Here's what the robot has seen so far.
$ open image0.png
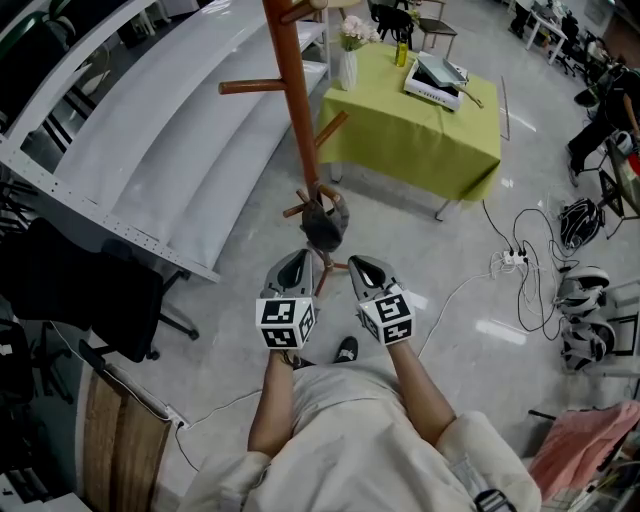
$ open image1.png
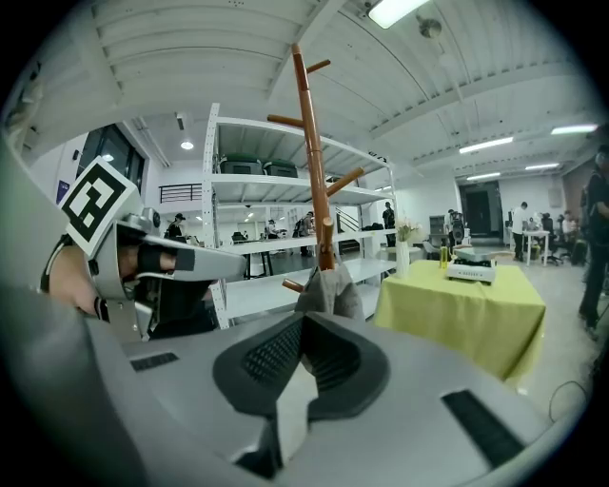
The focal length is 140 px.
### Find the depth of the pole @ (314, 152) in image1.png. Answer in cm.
About 25.8 centimetres.

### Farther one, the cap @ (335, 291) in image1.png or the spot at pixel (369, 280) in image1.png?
The spot at pixel (369, 280) in image1.png.

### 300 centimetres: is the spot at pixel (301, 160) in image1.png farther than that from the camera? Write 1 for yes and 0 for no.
0

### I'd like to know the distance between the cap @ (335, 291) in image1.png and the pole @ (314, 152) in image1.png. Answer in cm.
About 26.1 centimetres.

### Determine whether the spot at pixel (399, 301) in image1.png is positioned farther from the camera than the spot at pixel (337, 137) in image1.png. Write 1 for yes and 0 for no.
0

